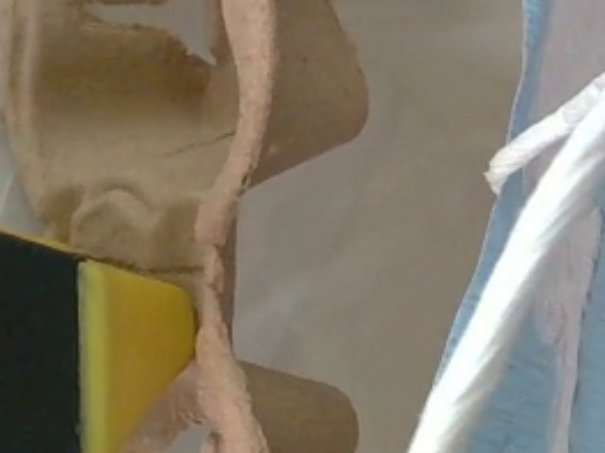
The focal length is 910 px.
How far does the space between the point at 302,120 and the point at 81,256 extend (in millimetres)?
44

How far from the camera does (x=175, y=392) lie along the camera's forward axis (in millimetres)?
159

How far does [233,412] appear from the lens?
5.77 inches

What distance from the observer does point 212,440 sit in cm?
15.4

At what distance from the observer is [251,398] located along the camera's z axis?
149mm

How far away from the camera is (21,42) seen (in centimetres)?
20.3

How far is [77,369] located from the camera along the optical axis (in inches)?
5.26

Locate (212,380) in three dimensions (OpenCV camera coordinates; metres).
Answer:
(-0.015, 0.026, 0.150)

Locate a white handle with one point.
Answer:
(463, 366)

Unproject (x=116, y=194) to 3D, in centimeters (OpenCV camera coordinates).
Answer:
(-3.6, -0.6, 18.0)

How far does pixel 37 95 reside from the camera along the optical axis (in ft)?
0.669

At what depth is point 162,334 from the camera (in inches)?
5.98
